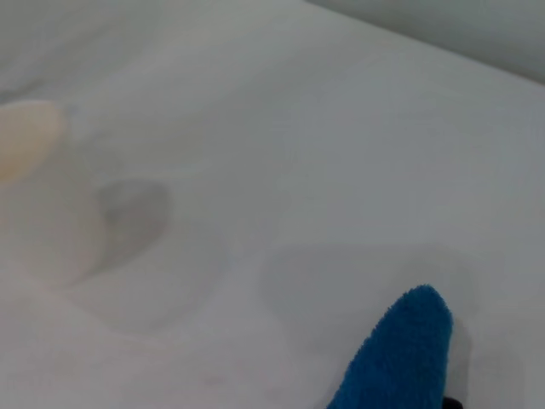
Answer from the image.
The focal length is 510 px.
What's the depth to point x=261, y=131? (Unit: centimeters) roughly 36.5 centimeters
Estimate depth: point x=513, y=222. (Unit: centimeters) roughly 27.7 centimeters
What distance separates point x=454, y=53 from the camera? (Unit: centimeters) roughly 38.2 centimeters
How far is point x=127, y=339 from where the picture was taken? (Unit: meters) roughly 0.272 meters
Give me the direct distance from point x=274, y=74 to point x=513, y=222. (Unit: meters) roughly 0.215 meters
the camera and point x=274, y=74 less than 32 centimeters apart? no
